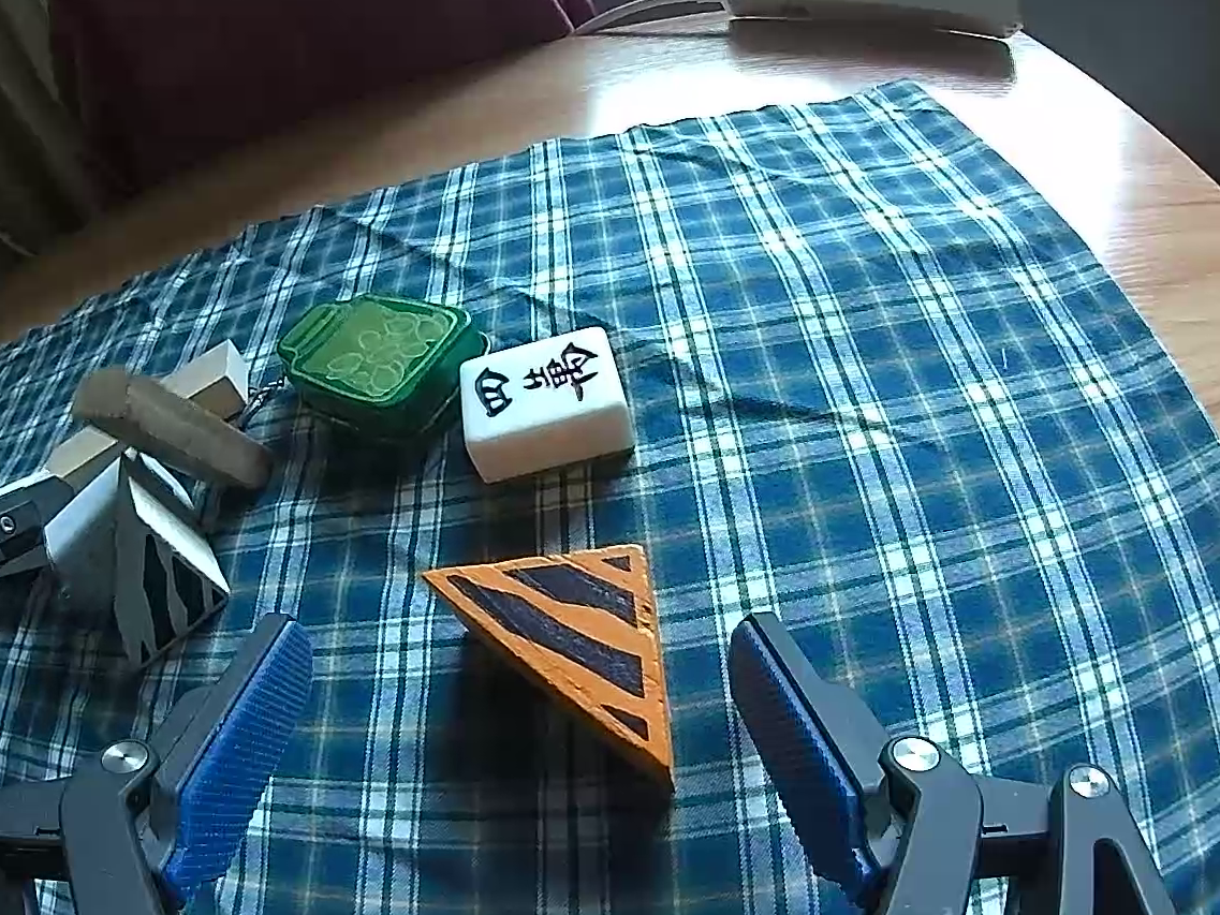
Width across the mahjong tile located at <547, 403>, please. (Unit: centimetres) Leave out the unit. 3.9
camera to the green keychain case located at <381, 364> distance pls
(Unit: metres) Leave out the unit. 0.175
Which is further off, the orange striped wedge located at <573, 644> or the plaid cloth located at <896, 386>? plaid cloth
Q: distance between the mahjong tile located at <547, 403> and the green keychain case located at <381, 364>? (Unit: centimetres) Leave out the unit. 5.1
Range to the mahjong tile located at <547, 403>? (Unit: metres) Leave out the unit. 0.154
